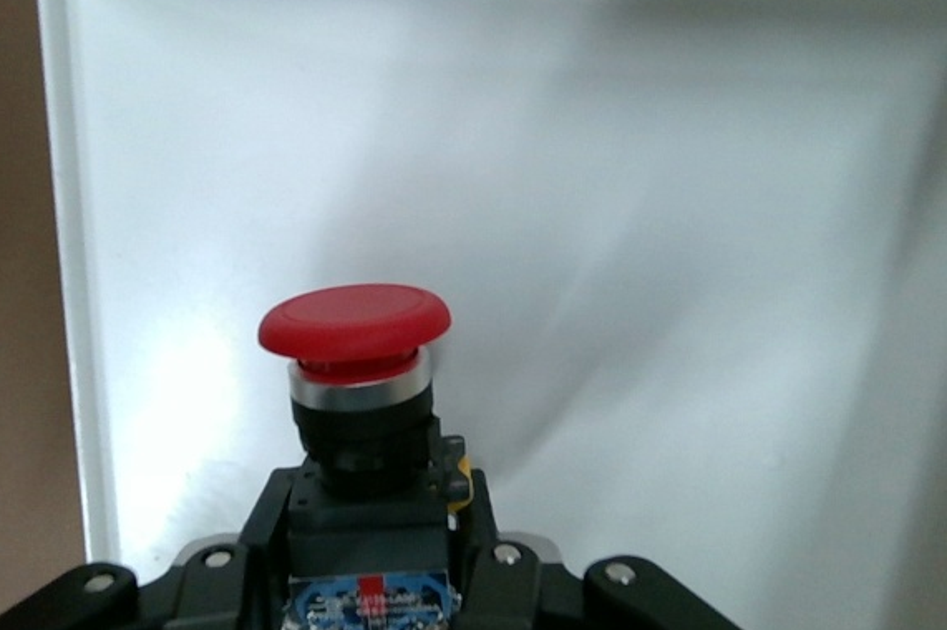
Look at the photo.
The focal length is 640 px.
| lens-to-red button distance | 13.2 centimeters |
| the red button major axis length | 4.0 centimeters |
